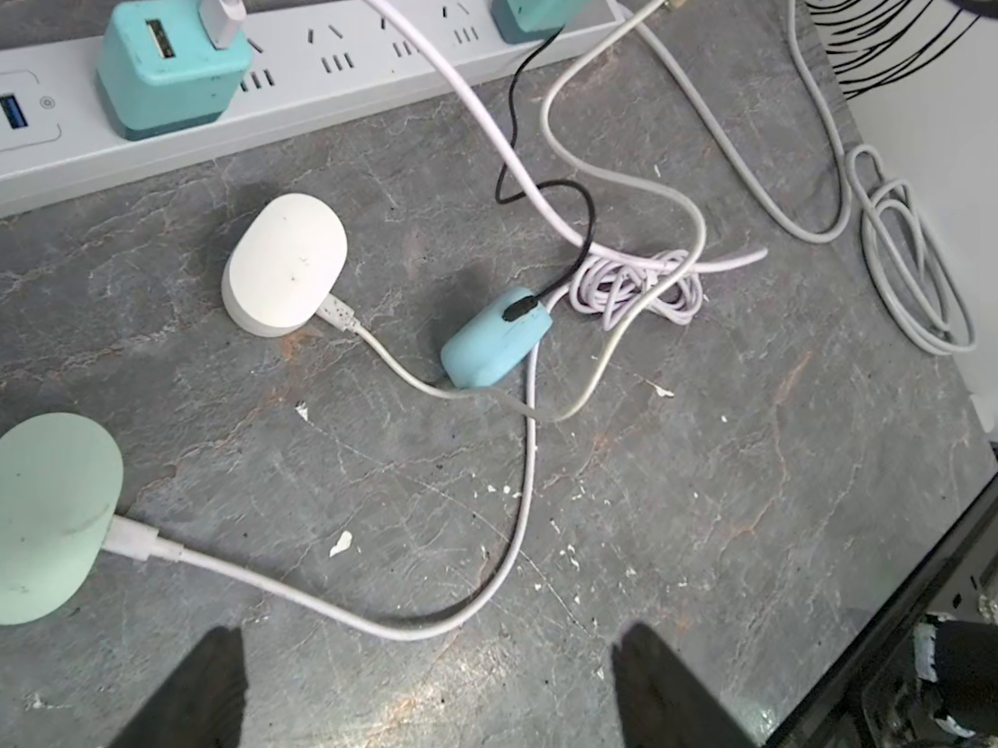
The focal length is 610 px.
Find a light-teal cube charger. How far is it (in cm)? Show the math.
Location: (489, 349)
Opposite edges: (451, 381), (538, 303)
Size in the image = sqrt((538 - 451)^2 + (381 - 303)^2) = 117 px
Physical size ≈ 5.3 cm
Depth = focal length * physical size / size in the image = 610 * 5.3 / 117 = 27.6 cm
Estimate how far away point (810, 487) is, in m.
0.417
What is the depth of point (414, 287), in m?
0.304
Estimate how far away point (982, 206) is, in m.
0.583
